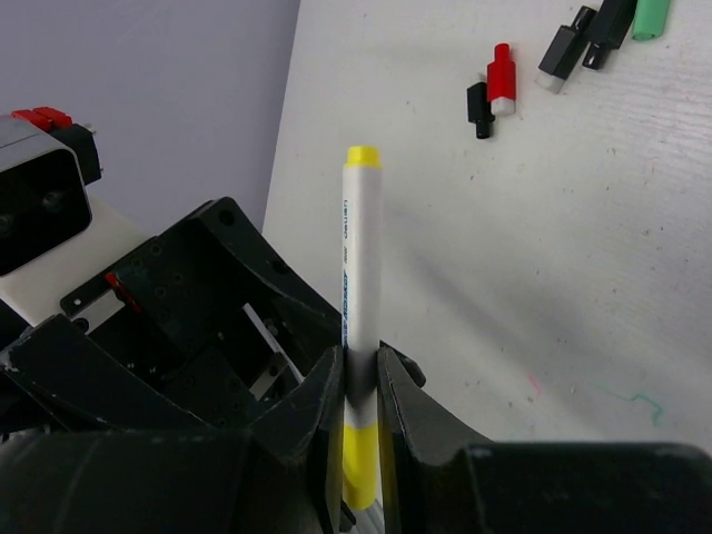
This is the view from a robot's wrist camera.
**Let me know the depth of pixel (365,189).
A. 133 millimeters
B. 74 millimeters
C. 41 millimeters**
A

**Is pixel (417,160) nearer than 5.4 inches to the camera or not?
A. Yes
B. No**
B

